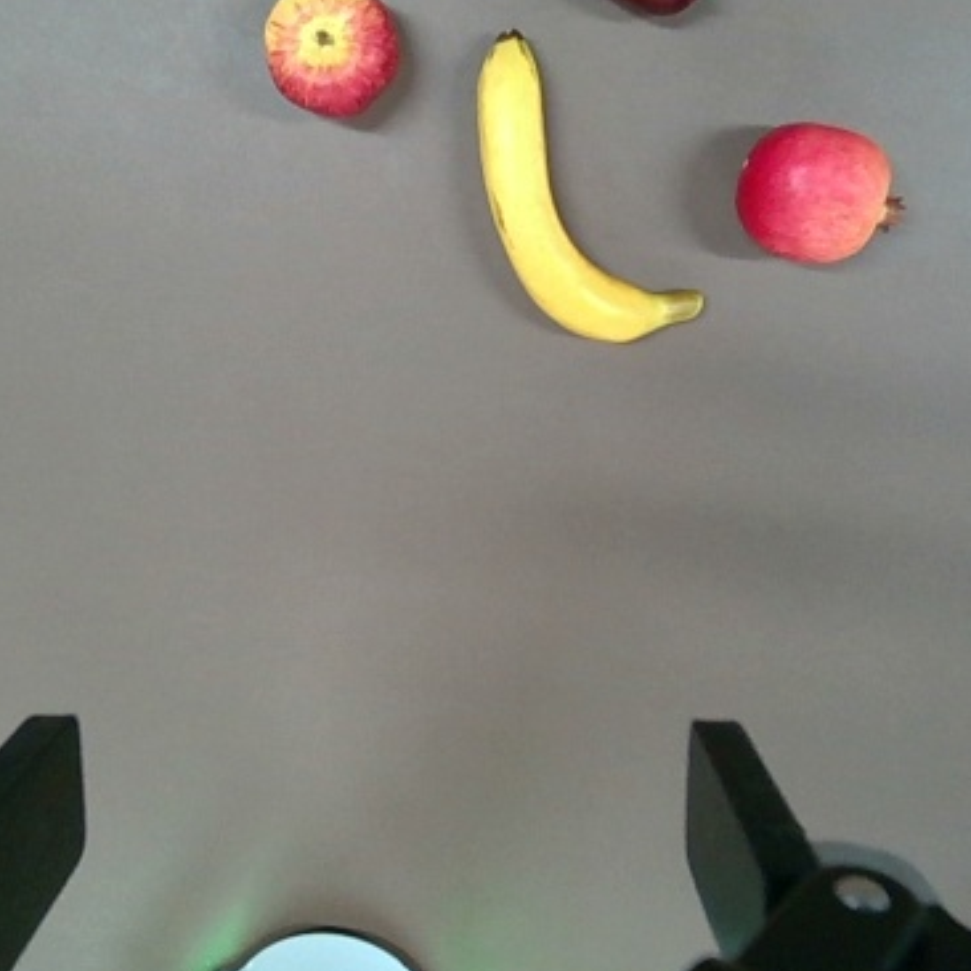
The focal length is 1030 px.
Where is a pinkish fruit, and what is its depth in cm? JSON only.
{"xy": [815, 181], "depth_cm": 52.7}
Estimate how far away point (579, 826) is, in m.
0.686
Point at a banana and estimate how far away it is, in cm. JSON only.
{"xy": [595, 306], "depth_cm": 57.8}
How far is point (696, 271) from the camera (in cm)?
60.7
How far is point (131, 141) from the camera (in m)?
0.607
